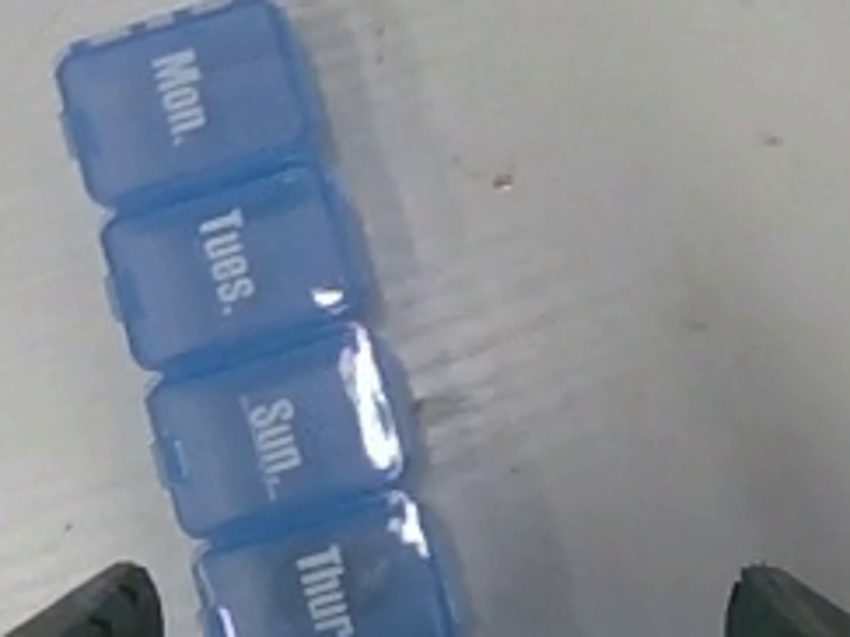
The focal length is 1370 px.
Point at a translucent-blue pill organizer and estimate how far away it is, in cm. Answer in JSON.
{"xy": [288, 446], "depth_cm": 21.9}
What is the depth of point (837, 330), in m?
0.237
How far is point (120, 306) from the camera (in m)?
0.220
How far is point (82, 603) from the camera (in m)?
0.128
